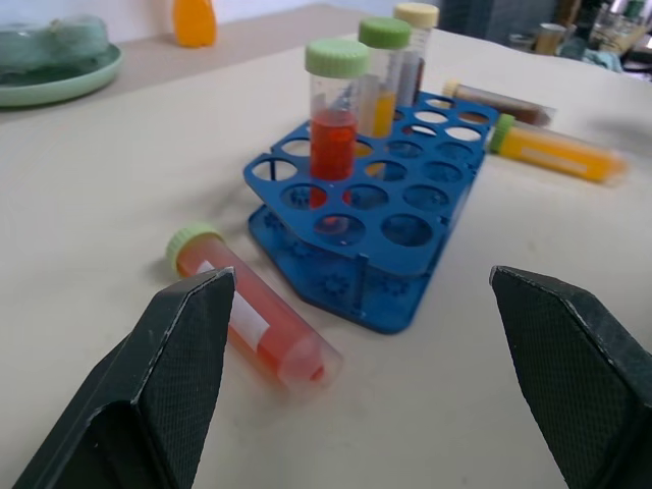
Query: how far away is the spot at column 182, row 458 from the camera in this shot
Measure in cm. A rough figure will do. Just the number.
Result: 7
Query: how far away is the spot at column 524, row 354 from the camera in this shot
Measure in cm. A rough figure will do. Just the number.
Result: 8
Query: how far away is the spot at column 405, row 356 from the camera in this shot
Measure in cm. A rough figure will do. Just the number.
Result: 20
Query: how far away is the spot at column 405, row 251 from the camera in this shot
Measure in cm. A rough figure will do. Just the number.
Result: 20
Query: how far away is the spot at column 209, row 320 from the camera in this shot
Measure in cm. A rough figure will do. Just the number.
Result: 8
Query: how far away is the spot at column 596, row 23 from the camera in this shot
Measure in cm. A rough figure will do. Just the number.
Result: 114
